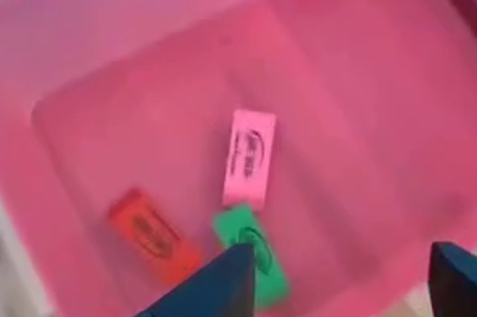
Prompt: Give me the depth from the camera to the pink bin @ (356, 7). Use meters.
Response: Roughly 0.30 meters

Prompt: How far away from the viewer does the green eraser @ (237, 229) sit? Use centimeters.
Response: Roughly 25 centimeters

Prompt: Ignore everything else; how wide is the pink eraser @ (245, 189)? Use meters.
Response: Roughly 0.02 meters

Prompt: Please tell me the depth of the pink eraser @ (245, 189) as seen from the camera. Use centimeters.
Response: Roughly 26 centimeters

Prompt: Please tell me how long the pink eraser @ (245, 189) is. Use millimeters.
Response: Roughly 47 millimeters

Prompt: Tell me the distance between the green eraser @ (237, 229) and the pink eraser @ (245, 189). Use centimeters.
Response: Roughly 2 centimeters

